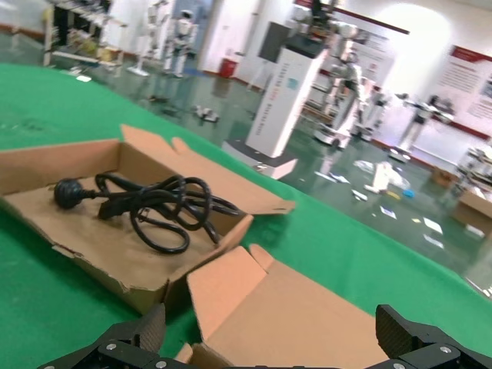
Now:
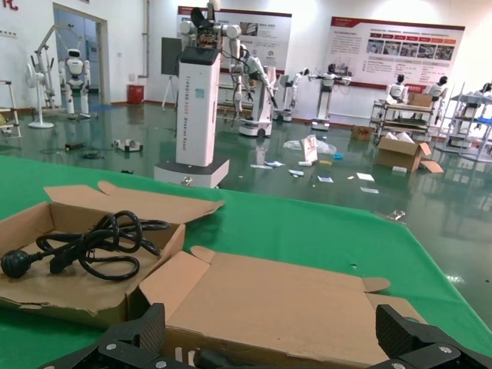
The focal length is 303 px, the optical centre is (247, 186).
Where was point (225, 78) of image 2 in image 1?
[319, 77]
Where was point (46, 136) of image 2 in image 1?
[138, 83]
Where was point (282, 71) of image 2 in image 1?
[378, 88]
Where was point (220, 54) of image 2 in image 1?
[326, 50]
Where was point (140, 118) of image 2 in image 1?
[224, 92]
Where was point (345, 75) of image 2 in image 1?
[446, 112]
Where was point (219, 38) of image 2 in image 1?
[331, 33]
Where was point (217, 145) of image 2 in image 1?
[289, 141]
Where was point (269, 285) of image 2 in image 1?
[333, 330]
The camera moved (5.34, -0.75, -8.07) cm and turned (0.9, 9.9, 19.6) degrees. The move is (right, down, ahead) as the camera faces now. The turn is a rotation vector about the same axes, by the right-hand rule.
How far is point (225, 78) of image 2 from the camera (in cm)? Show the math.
Match in image 1: (319, 77)
Lens distortion: small
With the camera's turn undone = (319, 77) rotated by (-0.9, -9.9, -19.6) degrees = (227, 75)
Shift in y = 75 - 78 = -3 px, too small to triangulate
Depth by eye ~ 565.0 cm
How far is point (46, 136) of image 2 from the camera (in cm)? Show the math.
Match in image 1: (138, 83)
Lens distortion: small
With the camera's turn undone = (138, 83) rotated by (-0.9, -9.9, -19.6) degrees = (45, 135)
Shift in x = 45 - 46 = -1 px, too small to triangulate
Depth by eye ~ 418.4 cm
